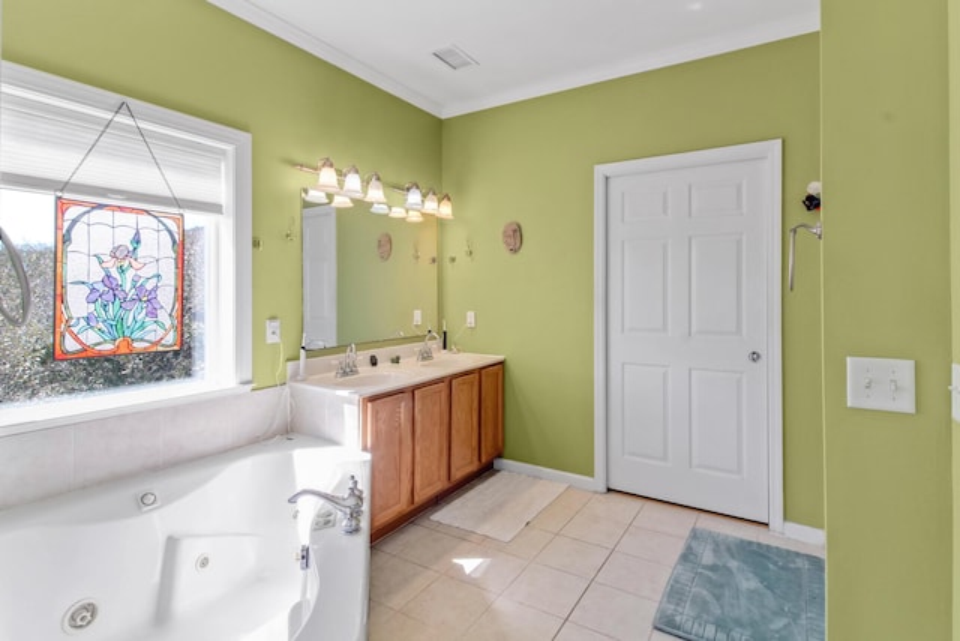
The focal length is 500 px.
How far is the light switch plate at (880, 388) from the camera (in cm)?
114.9
